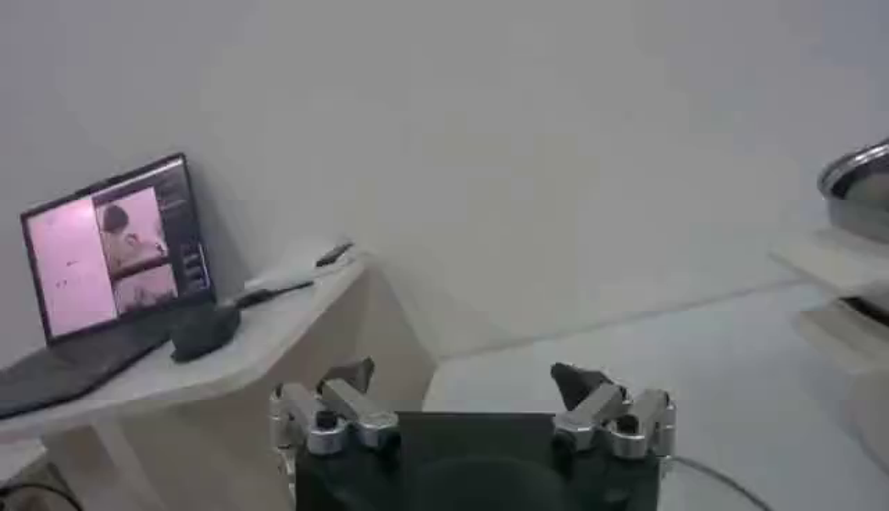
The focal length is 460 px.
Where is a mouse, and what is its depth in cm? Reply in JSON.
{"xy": [204, 332], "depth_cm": 50.4}
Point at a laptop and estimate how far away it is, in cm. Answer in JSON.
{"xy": [113, 238], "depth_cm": 78.7}
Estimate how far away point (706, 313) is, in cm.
62.9
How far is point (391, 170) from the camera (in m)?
0.703
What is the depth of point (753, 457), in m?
0.398
